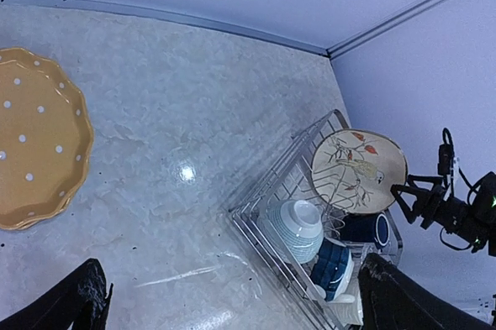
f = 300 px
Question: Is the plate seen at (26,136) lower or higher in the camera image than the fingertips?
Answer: higher

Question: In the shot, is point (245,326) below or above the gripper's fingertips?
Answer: below

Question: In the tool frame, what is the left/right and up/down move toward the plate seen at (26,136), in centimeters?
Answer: left by 21.6 cm, down by 3.8 cm

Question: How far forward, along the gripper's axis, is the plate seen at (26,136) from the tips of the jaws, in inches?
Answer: around 6.9 in

